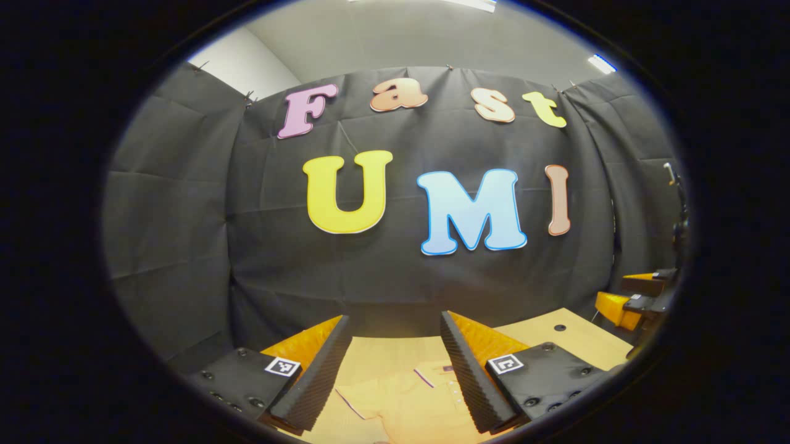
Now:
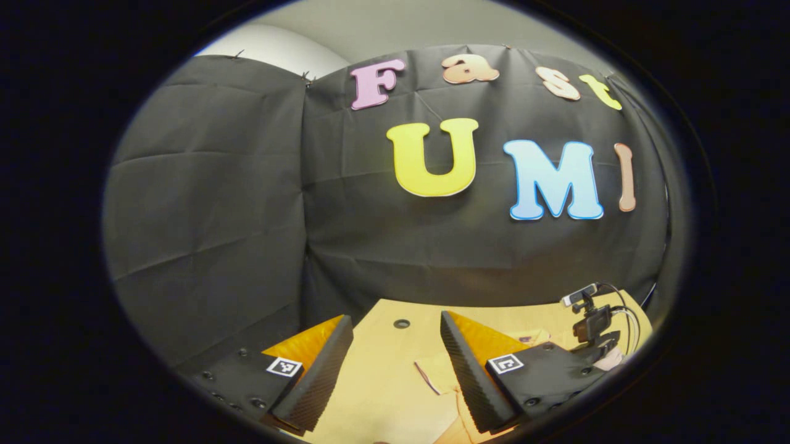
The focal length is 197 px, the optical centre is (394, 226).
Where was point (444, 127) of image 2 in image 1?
[357, 160]
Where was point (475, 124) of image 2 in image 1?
[389, 157]
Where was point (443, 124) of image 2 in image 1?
[357, 157]
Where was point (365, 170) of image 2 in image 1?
[281, 204]
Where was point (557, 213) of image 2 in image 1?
[472, 246]
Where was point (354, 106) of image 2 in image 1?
[280, 135]
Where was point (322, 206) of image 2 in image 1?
[243, 238]
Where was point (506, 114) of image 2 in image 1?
[425, 144]
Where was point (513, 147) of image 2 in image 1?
[427, 179]
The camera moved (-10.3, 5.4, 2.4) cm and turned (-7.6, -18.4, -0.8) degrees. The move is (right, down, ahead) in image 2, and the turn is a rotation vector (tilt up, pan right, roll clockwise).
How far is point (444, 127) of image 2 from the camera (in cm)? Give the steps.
Match in image 1: (357, 160)
Lens distortion: too large to triangulate
Depth ≈ 69.3 cm
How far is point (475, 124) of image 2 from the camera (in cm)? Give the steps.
Match in image 1: (389, 157)
Lens distortion: too large to triangulate
Depth ≈ 64.5 cm
